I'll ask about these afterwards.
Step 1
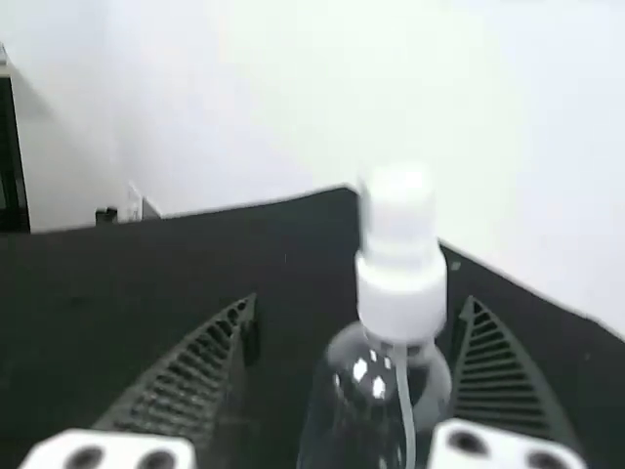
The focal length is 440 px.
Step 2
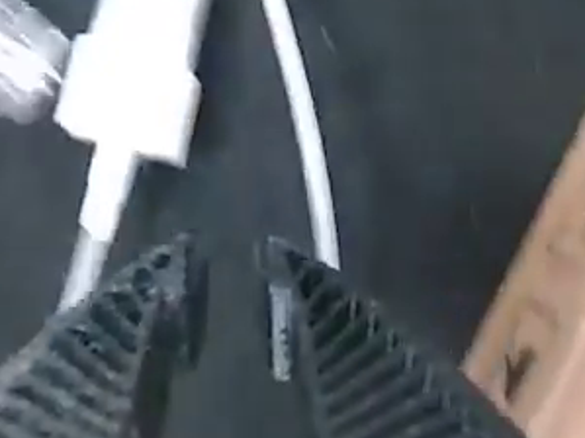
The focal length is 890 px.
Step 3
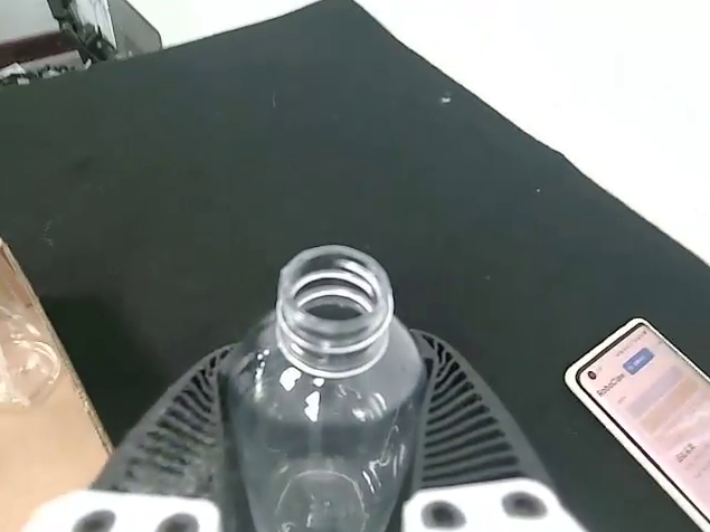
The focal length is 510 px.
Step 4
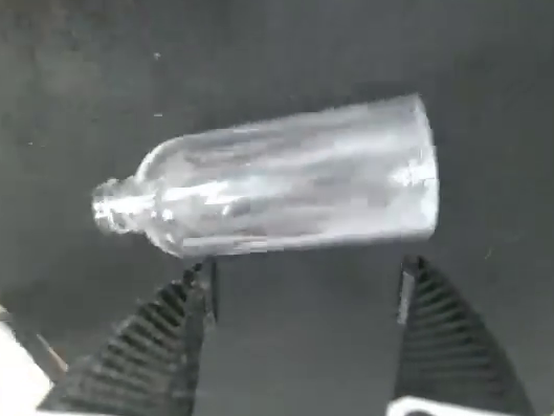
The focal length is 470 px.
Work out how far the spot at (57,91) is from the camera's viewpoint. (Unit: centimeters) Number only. 16.6
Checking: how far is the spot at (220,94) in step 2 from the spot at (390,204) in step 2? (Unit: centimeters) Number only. 4.2
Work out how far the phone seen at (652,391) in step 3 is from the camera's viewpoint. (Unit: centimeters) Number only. 27.7
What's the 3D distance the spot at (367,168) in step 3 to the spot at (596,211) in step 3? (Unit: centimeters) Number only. 15.7
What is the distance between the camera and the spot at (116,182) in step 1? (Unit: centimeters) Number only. 137.0
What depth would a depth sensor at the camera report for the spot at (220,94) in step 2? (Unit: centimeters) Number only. 18.1
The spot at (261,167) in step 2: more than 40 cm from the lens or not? No.
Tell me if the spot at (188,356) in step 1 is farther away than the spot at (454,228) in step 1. No.
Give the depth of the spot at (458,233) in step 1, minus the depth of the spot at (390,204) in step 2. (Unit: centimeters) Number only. 27.2
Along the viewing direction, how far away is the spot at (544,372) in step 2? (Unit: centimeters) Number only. 14.9
